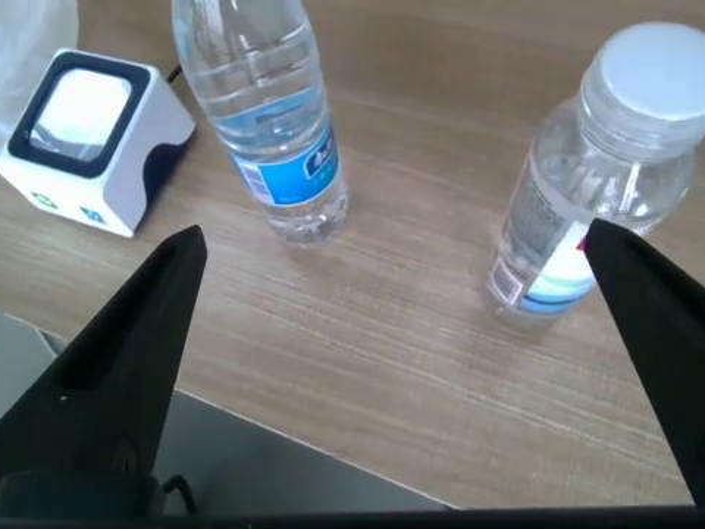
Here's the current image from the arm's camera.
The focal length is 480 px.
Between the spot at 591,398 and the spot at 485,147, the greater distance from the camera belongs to the spot at 485,147.
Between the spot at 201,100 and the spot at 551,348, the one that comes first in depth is the spot at 201,100.
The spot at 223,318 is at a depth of 0.345 meters.
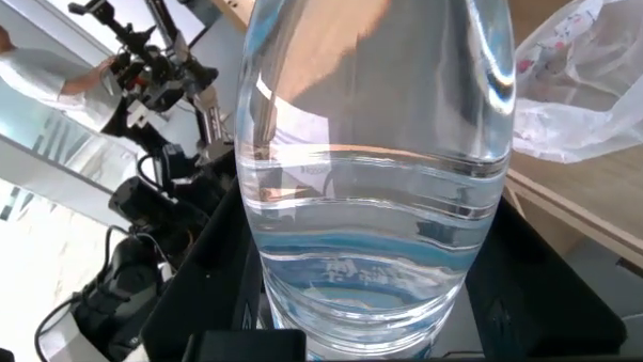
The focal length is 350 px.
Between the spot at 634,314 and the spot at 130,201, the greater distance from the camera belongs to the spot at 634,314.
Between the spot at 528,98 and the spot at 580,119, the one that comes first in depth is the spot at 580,119.
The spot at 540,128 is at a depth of 0.540 meters.
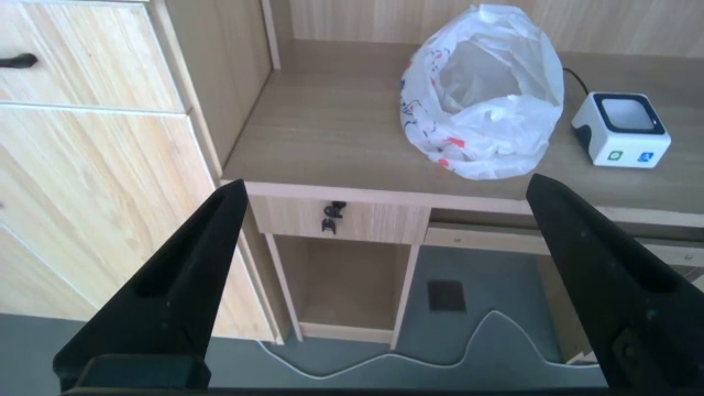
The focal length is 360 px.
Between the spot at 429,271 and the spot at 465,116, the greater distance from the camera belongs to the spot at 429,271.
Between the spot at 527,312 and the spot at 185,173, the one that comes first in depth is the spot at 185,173.
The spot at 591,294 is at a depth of 0.095 meters.
